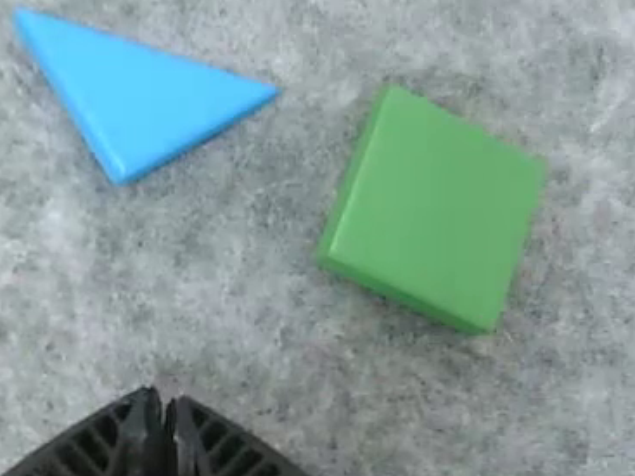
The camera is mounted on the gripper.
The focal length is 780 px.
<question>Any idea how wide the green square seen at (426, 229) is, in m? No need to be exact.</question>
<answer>0.04 m.</answer>
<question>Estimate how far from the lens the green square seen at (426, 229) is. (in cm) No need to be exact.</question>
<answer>14 cm.</answer>
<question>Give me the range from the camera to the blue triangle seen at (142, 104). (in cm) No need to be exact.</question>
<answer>14 cm.</answer>
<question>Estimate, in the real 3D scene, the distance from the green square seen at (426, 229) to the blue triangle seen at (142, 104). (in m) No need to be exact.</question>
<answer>0.06 m.</answer>
